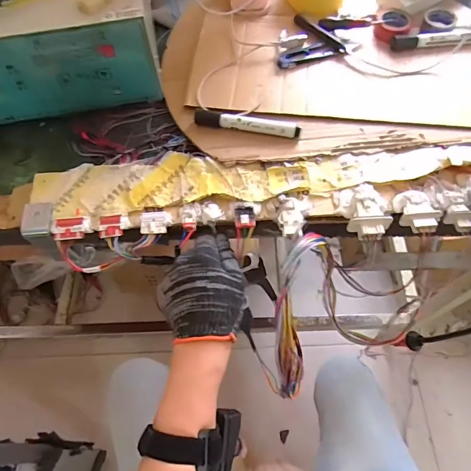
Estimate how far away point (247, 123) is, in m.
0.47
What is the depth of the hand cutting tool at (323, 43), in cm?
55.2
